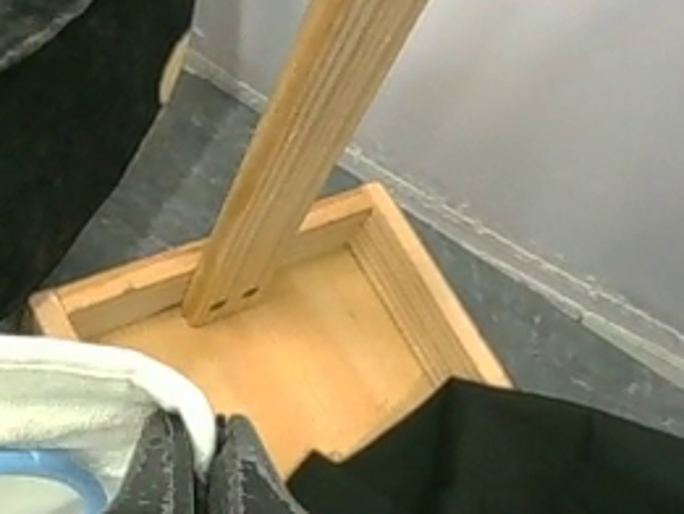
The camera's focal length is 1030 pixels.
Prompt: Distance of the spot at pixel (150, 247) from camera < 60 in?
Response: Yes

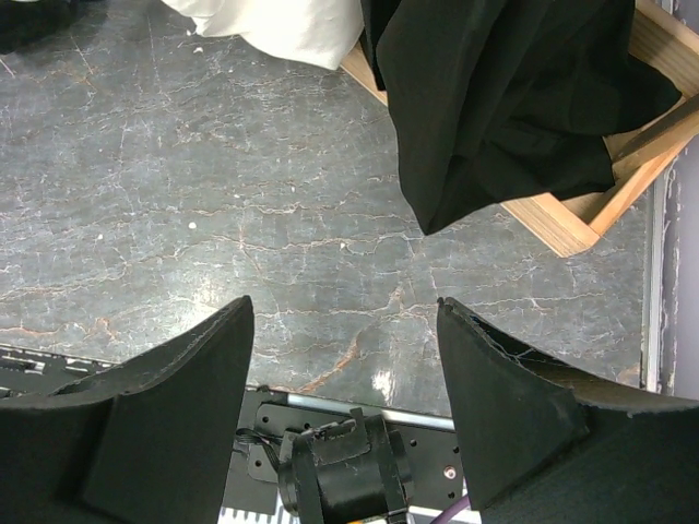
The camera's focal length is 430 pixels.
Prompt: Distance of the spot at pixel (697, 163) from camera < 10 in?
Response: No

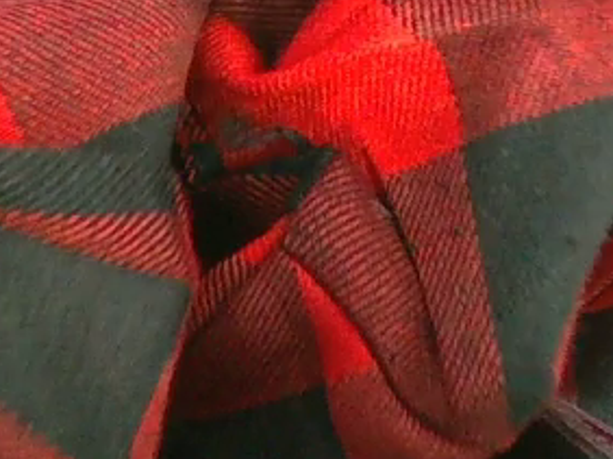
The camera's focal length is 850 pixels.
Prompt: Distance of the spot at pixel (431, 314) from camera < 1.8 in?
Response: No

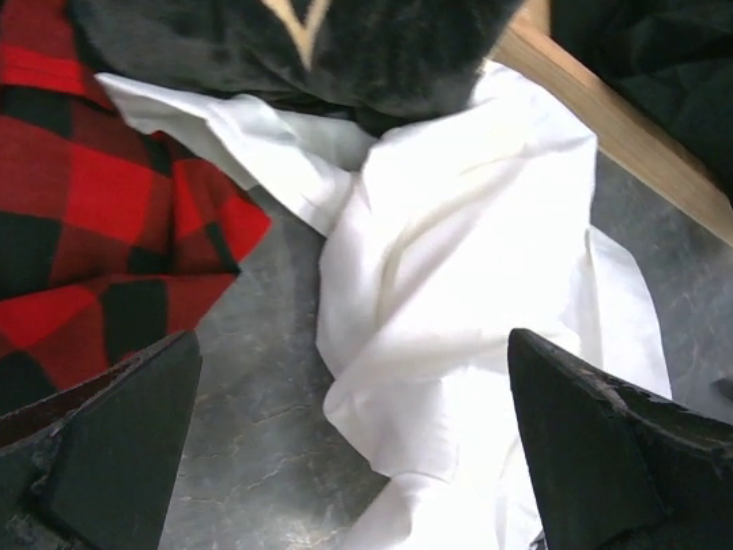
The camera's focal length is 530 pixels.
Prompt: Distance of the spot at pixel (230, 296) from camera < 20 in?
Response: Yes

